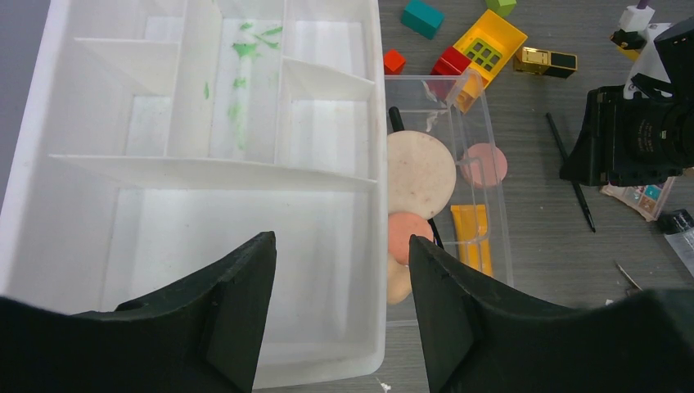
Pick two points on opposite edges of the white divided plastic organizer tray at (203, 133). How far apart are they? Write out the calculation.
Real size ≈ 17.5 cm
Edge pixels: (6, 194), (385, 194)
Apparent size = 385 - 6 = 379 px
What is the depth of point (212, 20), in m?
0.23
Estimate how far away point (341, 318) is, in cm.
19.9
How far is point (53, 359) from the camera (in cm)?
4.0
